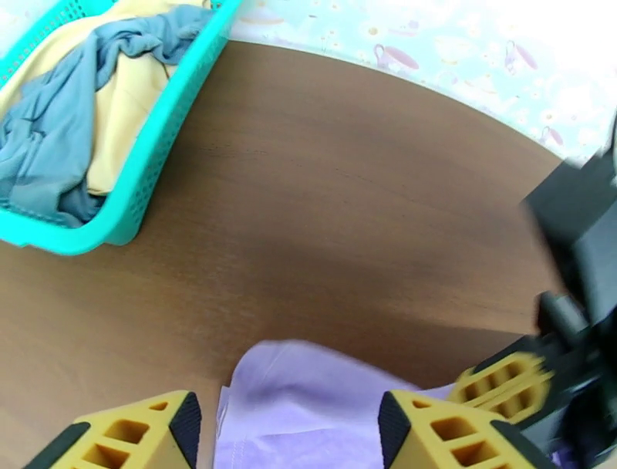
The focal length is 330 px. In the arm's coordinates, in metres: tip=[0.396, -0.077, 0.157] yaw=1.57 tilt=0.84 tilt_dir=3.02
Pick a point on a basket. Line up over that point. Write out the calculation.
Basket: at (116, 224)
Where the gripper would land: (271, 376)
Error right in the picture ≈ -0.086 m
Error up in the picture ≈ 0.072 m
Picture right, in the arm's axes = (cos(yaw), sin(yaw)) = (cos(1.57), sin(1.57)) = (0.001, 1.000)
Picture up, in the arm's axes = (-sin(yaw), cos(yaw)) = (-1.000, 0.001)
Move = error right × picture right + error up × picture up = -0.086 × (0.001, 1.000) + 0.072 × (-1.000, 0.001) = (-0.072, -0.086) m
Goal = tip + move = (0.396, -0.077) + (-0.072, -0.086) = (0.324, -0.163) m
Distance to move = √((-0.072)² + (-0.086)²) = 0.112 m
Already lined up (within 0.02 m)? 0.112 ≥ 0.02, so no
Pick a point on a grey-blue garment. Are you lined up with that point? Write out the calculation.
Grey-blue garment: at (48, 129)
Where the gripper would land: (271, 376)
Error right in the picture ≈ -0.229 m
Error up in the picture ≈ 0.193 m
Picture right, in the arm's axes = (cos(yaw), sin(yaw)) = (cos(1.57), sin(1.57)) = (0.001, 1.000)
Picture up, in the arm's axes = (-sin(yaw), cos(yaw)) = (-1.000, 0.001)
Move = error right × picture right + error up × picture up = -0.229 × (0.001, 1.000) + 0.193 × (-1.000, 0.001) = (-0.193, -0.229) m
Goal = tip + move = (0.396, -0.077) + (-0.193, -0.229) = (0.203, -0.306) m
Distance to move = √((-0.193)² + (-0.229)²) = 0.299 m
Lined up (within 0.02 m)? 0.299 ≥ 0.02, so no
